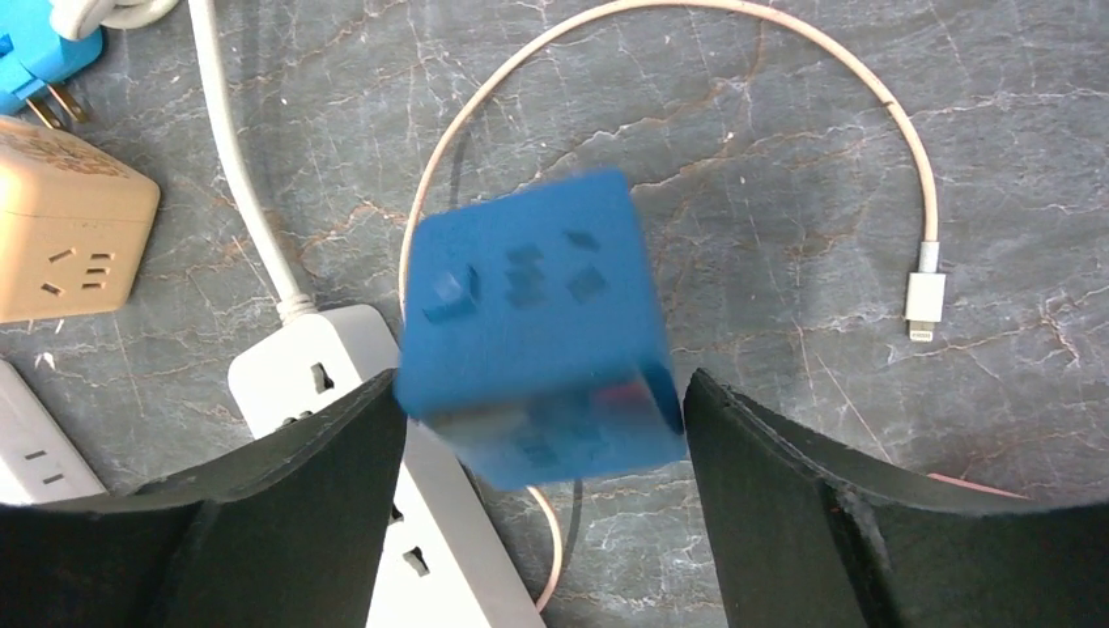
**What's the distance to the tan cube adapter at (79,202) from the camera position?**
19.5 cm

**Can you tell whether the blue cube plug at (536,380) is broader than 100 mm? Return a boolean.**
false

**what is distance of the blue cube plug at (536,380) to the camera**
12.1 cm

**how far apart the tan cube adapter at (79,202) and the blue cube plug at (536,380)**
18.5 cm

